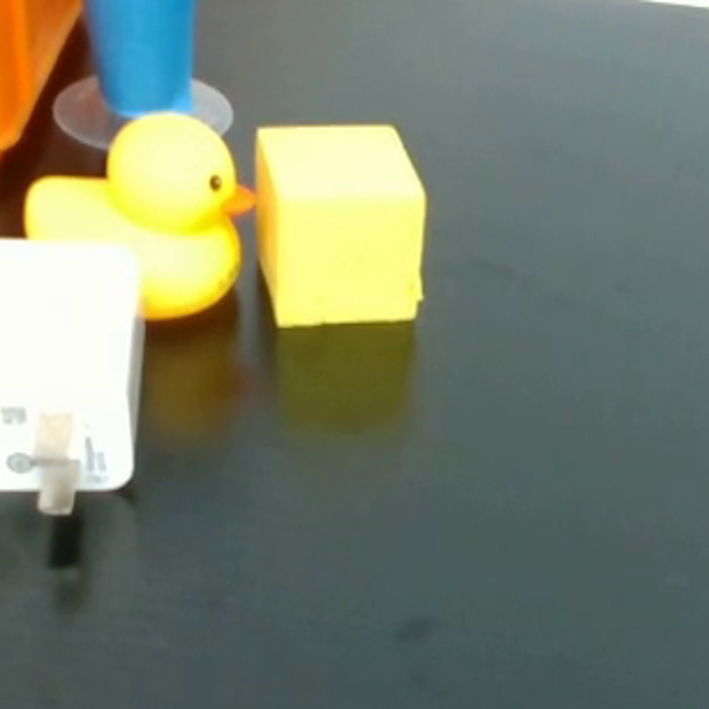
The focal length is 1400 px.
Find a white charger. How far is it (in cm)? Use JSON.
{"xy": [8, 393], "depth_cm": 29.3}
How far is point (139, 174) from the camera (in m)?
0.344
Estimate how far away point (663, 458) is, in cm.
35.2
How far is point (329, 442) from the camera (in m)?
0.339
